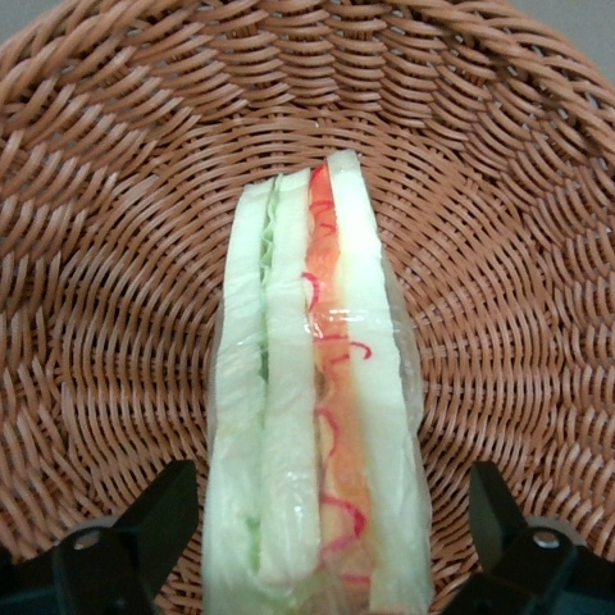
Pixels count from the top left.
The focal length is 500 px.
Query: How far from the tips of my gripper is the basket at 575,320? No need to be exact. Don't use digits.
Result: twelve centimetres
Query: How far from the tips of my gripper is the sandwich at 313,410? No need to be exact. Don't use digits.
Result: five centimetres
